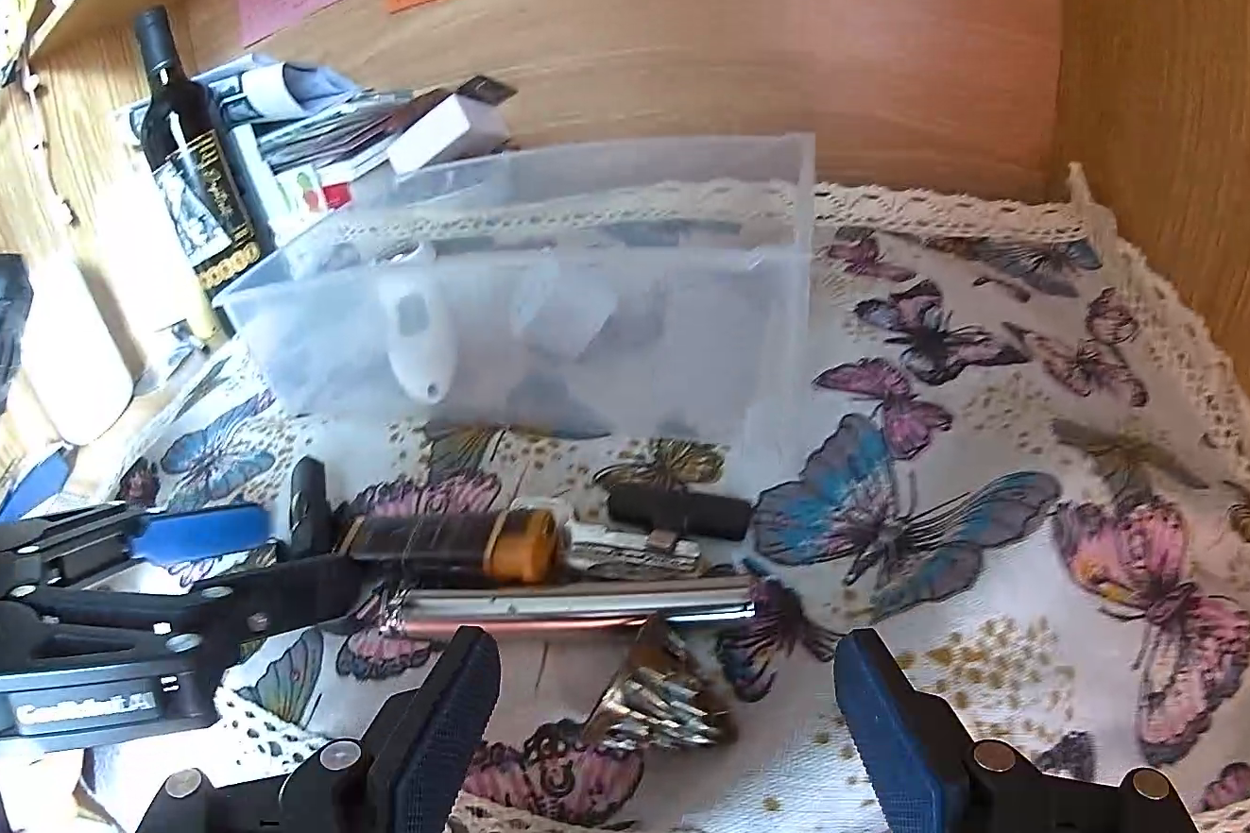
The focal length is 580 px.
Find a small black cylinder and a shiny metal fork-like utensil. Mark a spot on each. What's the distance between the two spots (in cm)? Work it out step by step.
Small black cylinder: pixel (680, 510), depth ≈ 17.7 cm
Shiny metal fork-like utensil: pixel (660, 698), depth ≈ 12.5 cm
Gap in the image plane ≈ 4.1 cm
Depth gap = 17.7 − 12.5 = 5.2 cm
Straight-line distance = √(gap in the image plane² + depth gap²) = √(4.1² + 5.2²) = 6.6 cm
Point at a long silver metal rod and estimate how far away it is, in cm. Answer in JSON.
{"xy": [574, 606], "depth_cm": 14.7}
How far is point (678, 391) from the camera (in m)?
0.186
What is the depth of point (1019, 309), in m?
0.243
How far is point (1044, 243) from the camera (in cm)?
28.3
